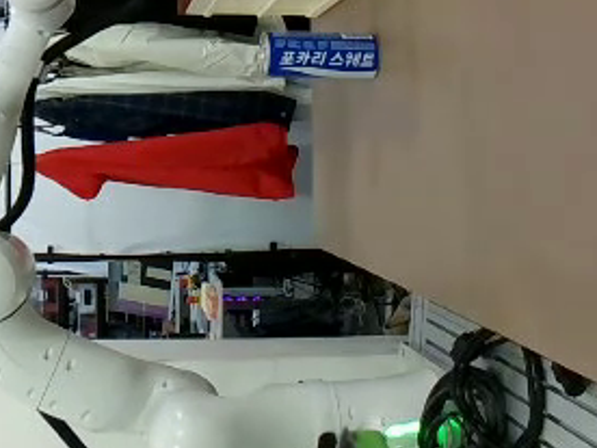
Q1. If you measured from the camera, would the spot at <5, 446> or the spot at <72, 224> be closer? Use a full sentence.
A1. The spot at <5, 446> and the spot at <72, 224> differ in depth, and the closer of them is the spot at <5, 446>.

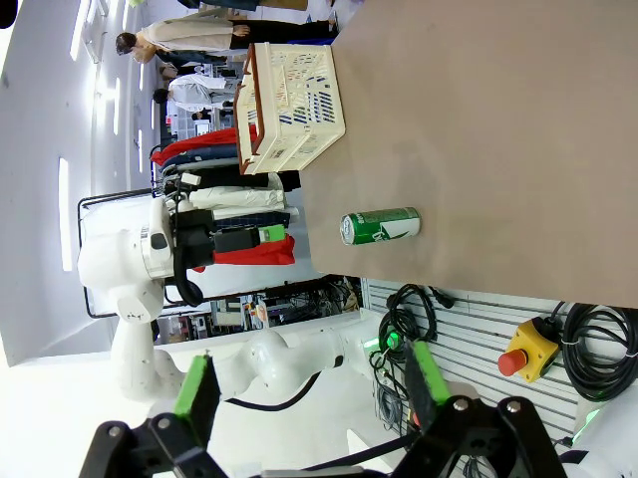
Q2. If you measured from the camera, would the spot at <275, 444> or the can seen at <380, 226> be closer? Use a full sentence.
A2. The spot at <275, 444> and the can seen at <380, 226> differ in depth, and the closer of them is the can seen at <380, 226>.

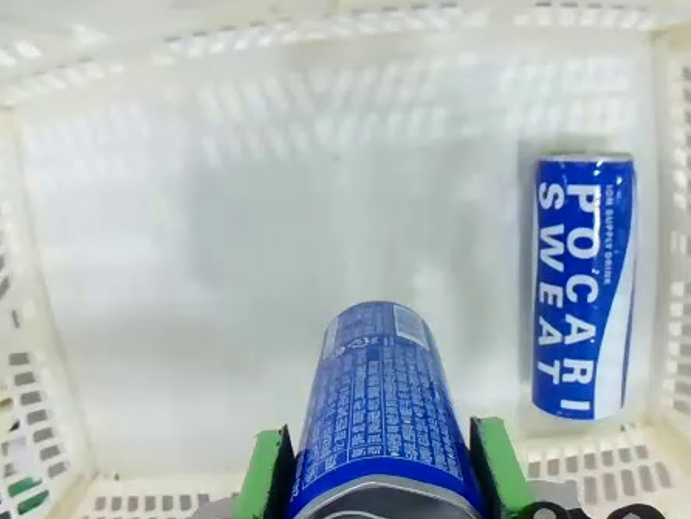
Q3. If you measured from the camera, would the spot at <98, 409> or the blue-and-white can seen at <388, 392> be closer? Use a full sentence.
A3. The spot at <98, 409> and the blue-and-white can seen at <388, 392> differ in depth, and the closer of them is the blue-and-white can seen at <388, 392>.

